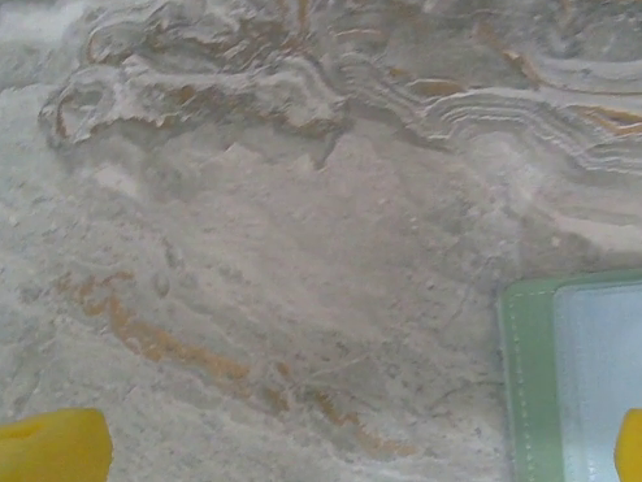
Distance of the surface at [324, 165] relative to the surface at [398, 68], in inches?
1.5 in

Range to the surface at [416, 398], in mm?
147 mm

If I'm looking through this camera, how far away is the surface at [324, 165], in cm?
15.8 cm

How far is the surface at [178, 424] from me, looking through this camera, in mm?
162 mm

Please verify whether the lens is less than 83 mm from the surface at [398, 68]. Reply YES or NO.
NO

